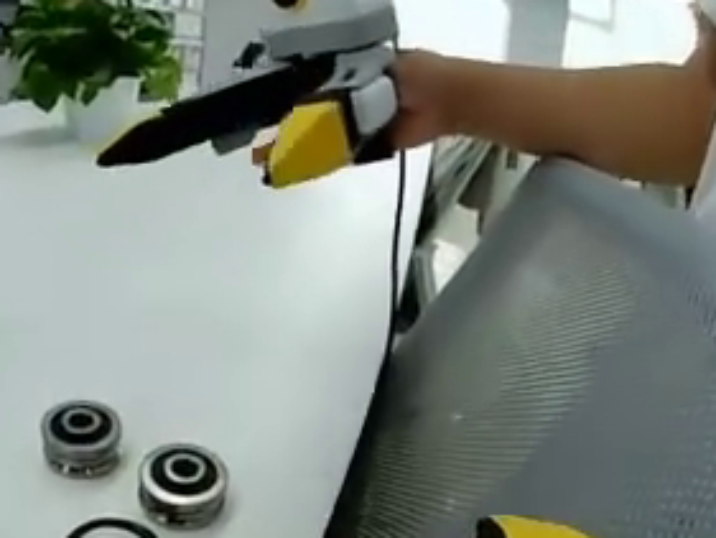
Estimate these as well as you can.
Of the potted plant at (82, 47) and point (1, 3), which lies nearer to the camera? The potted plant at (82, 47)
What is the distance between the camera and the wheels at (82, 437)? 22.6 centimetres
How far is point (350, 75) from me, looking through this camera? 27.2 centimetres
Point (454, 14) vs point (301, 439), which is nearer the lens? Point (301, 439)
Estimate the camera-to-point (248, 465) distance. 26.7 centimetres
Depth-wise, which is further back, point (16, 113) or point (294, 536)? Point (16, 113)
